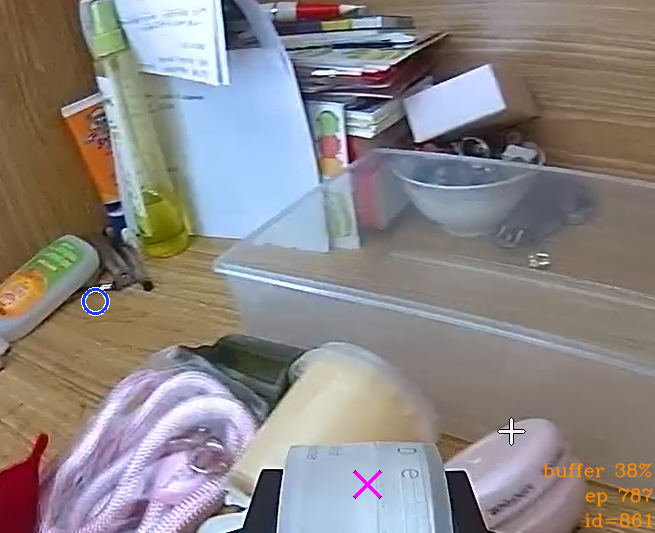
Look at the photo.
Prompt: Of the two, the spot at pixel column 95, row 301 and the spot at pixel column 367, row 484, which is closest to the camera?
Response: The spot at pixel column 367, row 484 is closest.

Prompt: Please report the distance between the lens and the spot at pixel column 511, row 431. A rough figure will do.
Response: About 20 centimeters.

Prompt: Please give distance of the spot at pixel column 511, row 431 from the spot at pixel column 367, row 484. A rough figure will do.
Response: Estimated: 12 centimeters.

